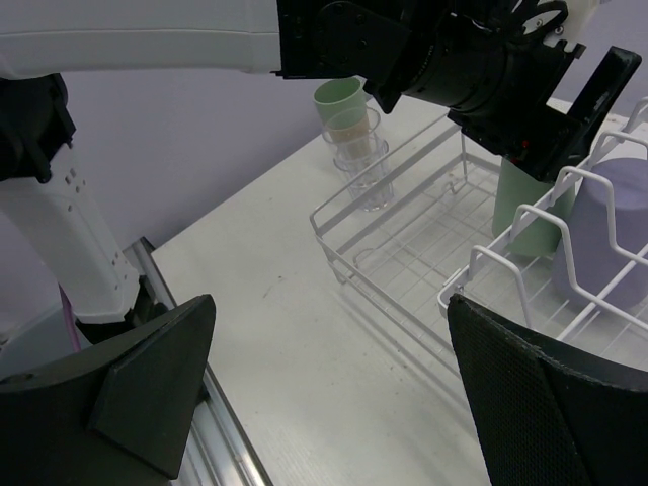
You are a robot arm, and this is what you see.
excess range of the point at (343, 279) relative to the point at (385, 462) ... 0.157m
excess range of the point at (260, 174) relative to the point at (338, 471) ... 0.437m
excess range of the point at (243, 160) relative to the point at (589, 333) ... 0.386m
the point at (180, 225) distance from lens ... 0.788m
